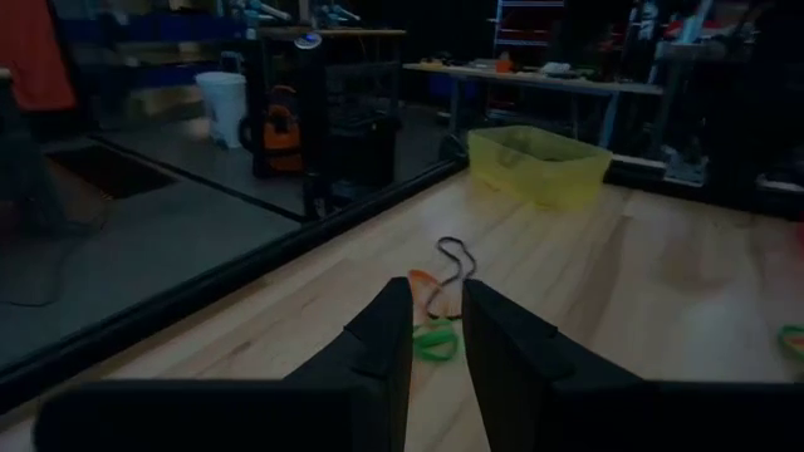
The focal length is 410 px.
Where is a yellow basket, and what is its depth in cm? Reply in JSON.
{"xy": [532, 162], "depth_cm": 54.7}
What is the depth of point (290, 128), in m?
2.78
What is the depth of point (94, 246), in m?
2.05
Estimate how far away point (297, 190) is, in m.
2.77
